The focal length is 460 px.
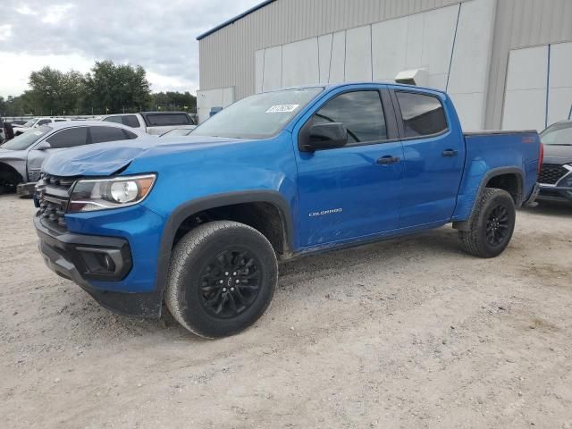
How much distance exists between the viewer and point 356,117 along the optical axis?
158 inches

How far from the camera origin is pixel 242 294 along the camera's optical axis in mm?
3316

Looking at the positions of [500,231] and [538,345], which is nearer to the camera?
[538,345]

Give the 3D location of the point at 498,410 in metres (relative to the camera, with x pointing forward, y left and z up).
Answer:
(2.51, -1.16, -1.07)

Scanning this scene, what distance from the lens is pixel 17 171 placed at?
367 inches

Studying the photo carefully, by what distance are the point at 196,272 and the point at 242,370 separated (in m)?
0.70

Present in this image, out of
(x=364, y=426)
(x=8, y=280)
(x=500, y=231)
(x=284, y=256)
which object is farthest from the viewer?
(x=500, y=231)

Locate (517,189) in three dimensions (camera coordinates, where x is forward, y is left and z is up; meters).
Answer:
(5.54, -2.79, 0.31)

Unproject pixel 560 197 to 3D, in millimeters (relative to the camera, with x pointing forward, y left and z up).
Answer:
(7891, -4726, 300)

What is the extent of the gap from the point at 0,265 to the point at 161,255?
3070mm

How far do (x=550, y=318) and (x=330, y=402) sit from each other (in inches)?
86.1

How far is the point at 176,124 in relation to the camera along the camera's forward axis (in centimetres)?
1537

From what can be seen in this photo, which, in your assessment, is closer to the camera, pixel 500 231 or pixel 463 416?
pixel 463 416

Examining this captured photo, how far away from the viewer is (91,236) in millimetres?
2848

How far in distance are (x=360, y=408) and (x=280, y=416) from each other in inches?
17.5

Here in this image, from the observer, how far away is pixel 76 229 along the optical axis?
2.89m

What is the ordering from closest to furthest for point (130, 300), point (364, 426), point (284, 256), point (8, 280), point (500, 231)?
point (364, 426) < point (130, 300) < point (284, 256) < point (8, 280) < point (500, 231)

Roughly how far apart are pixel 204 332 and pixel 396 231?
2079 millimetres

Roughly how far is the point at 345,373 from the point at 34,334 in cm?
228

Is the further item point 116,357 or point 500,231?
point 500,231

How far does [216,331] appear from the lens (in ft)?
10.5

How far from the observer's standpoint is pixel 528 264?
5.09 m

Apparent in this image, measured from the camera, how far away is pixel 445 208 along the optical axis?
15.3 feet
